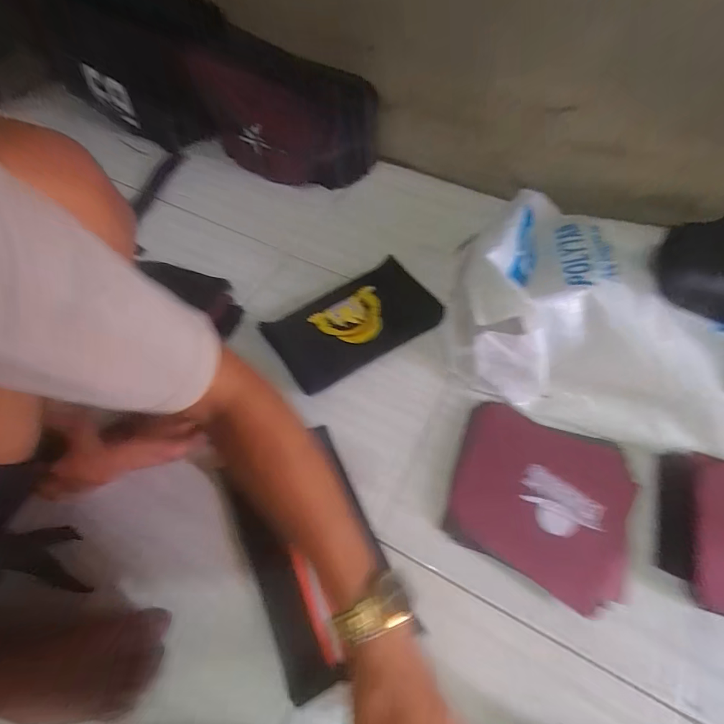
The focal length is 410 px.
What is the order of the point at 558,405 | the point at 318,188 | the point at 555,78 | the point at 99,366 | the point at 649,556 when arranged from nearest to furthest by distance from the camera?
the point at 99,366, the point at 649,556, the point at 558,405, the point at 555,78, the point at 318,188

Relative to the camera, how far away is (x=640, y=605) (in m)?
0.513

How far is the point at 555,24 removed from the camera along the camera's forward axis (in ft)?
2.385

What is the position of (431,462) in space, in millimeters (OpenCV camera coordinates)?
(105, 153, 618)

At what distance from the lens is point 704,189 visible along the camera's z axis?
73.9cm

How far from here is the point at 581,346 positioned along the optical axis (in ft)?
2.018

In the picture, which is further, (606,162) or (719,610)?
(606,162)

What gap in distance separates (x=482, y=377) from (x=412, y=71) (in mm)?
734

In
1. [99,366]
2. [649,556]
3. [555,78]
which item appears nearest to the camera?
[99,366]

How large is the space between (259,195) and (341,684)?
37.89 inches

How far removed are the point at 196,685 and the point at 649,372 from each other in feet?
2.361

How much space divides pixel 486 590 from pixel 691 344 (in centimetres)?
45.0

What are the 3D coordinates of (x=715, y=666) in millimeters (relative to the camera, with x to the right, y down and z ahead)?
(426, 367, 490)

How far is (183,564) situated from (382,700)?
0.367m

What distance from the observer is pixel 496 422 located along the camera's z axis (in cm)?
64.4

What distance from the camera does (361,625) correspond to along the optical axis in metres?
0.292

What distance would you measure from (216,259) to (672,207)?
0.907 meters

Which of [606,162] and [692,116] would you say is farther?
[606,162]

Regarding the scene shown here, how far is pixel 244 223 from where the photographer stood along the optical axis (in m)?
0.928

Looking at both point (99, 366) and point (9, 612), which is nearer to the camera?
point (99, 366)

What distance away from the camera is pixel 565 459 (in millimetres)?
599

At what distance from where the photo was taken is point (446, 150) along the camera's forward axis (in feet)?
3.351

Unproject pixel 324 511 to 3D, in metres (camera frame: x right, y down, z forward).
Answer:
(-0.030, 0.119, 0.324)
